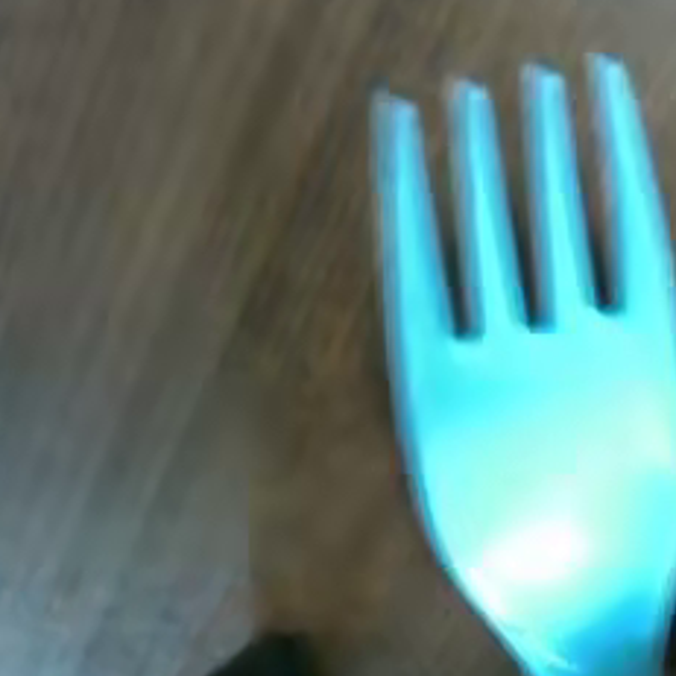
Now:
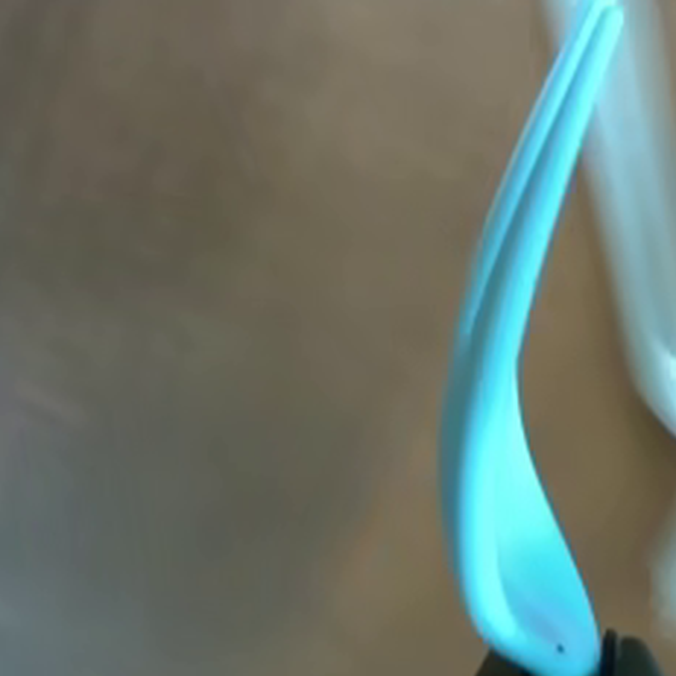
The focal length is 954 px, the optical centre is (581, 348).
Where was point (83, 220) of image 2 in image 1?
[245, 569]
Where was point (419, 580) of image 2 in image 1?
out of view
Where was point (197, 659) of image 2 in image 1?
out of view
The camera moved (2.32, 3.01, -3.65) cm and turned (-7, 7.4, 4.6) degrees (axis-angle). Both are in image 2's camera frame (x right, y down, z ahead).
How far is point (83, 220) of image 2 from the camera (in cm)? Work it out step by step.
Same point in image 1: (245, 569)
Lens distortion: small
Corrected for the turn = (245, 569) rotated by (7, -7.4, -4.6) degrees = (124, 489)
Shift in y = 489 - 220 = 269 px
Pixels from centre = 489 - 348 = 141 px
Depth = (focal length · move down - pixels from centre · move ahead) / shift = (954 · 3.01 - 141 · (-3.65)) / 269 = (2871.54 - (-514.65)) / 269 = 3386.19 / 269 = 12.6 cm
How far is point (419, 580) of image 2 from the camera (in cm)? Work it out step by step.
Same point in image 1: out of view, so can't triangulate
Depth ≈ 17.6 cm
